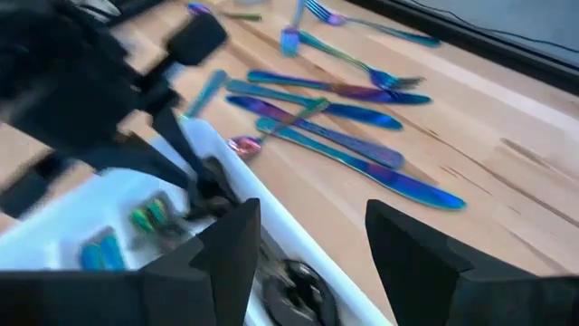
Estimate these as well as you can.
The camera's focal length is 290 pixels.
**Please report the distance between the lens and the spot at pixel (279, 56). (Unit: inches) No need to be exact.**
approx. 16 in

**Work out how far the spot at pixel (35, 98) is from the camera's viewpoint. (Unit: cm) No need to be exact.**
approx. 13 cm

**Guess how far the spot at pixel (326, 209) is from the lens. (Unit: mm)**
approx. 277 mm

